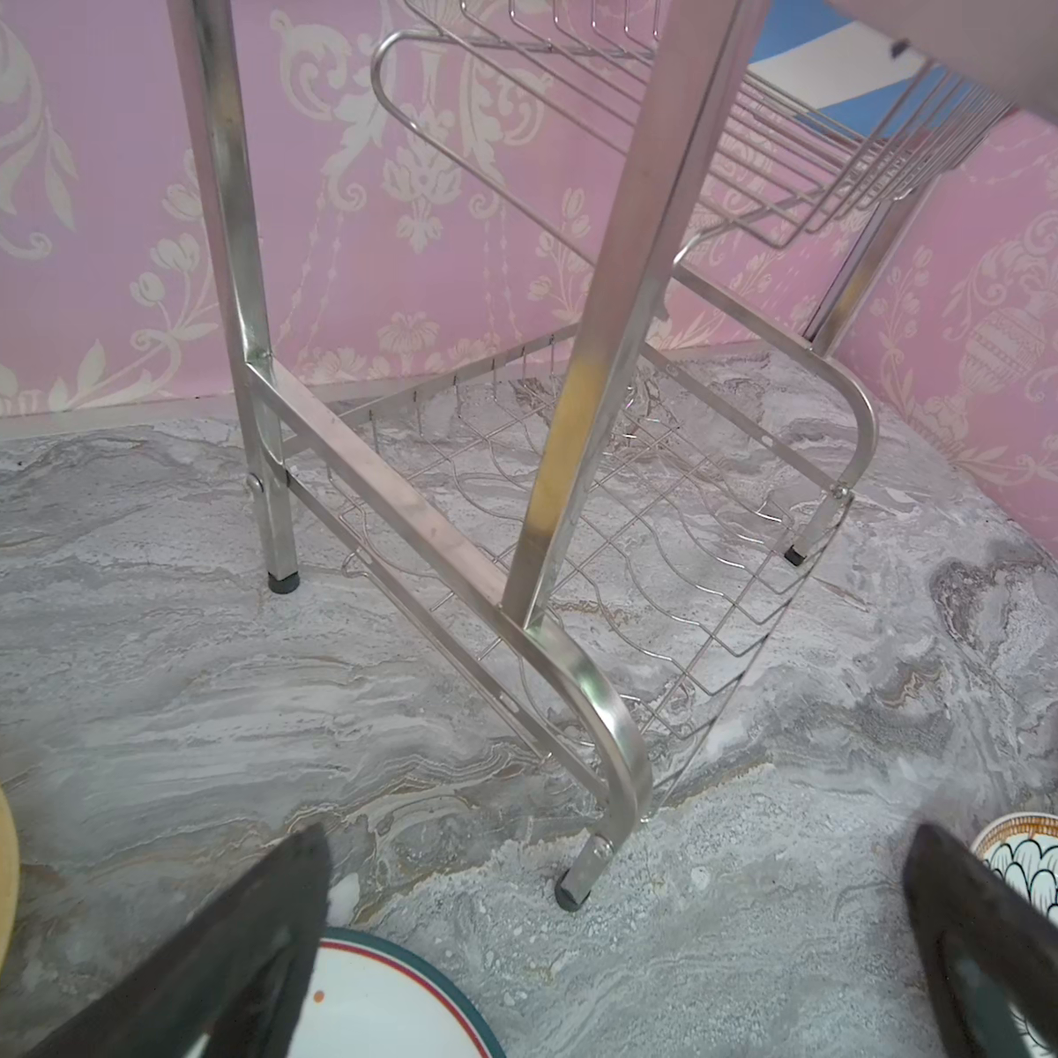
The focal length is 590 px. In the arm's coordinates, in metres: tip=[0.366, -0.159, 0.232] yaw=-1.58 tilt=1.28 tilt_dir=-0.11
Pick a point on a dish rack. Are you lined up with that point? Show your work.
Dish rack: at (573, 504)
Spot straight below the gripper: (443, 1053)
Error right in the picture ≈ -0.006 m (as if seen from straight overhead; perspective puts the point's pixel right of the landing spot)
Error up in the picture ≈ 0.092 m
Picture right, in the arm's axes = (cos(yaw), sin(yaw)) = (cos(-1.58), sin(-1.58)) = (-0.009, -1.000)
Picture up, in the arm's axes = (-sin(yaw), cos(yaw)) = (1.000, -0.009)
Move = error right × picture right + error up × picture up = -0.006 × (-0.009, -1.000) + 0.092 × (1.000, -0.009) = (0.092, 0.005) m
New position = tip + move = (0.366, -0.159) + (0.092, 0.005) = (0.458, -0.154) m
Length of the move = √(0.092² + 0.005²) = 0.092 m
Lined up (within 0.02 m)? 0.092 ≥ 0.02, so no
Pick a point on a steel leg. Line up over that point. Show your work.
Steel leg: at (203, 104)
Spot straight below the gripper: (443, 1053)
Error right in the picture ≈ -0.137 m
Error up in the picture ≈ 0.183 m
Picture right, in the arm's axes = (cos(yaw), sin(yaw)) = (cos(-1.58), sin(-1.58)) = (-0.009, -1.000)
Picture up, in the arm's axes = (-sin(yaw), cos(yaw)) = (1.000, -0.009)
Move = error right × picture right + error up × picture up = -0.137 × (-0.009, -1.000) + 0.183 × (1.000, -0.009) = (0.184, 0.135) m
New position = tip + move = (0.366, -0.159) + (0.184, 0.135) = (0.550, -0.024) m
Length of the move = √(0.184² + 0.135²) = 0.228 m
Lined up already (within 0.02 m)? 0.228 ≥ 0.02, so no
